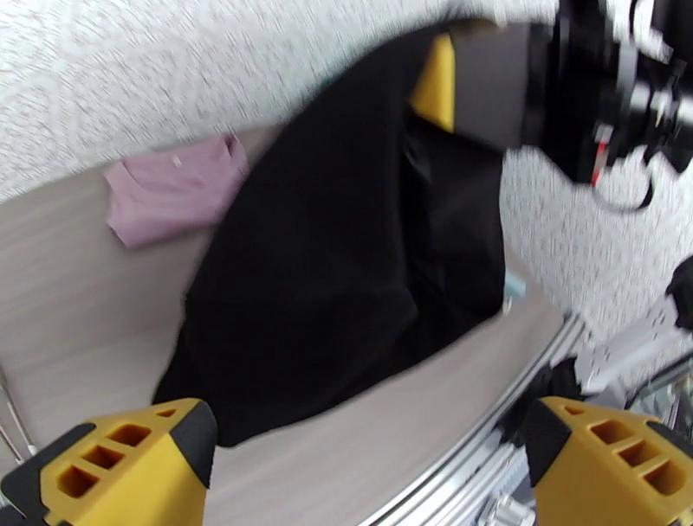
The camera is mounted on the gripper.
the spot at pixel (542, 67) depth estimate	0.127 metres
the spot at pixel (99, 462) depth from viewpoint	0.054 metres
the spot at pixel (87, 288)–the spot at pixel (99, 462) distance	0.475 metres
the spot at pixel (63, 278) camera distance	0.386 metres
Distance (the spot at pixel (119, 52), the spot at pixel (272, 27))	0.286 metres
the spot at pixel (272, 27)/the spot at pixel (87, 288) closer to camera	the spot at pixel (87, 288)
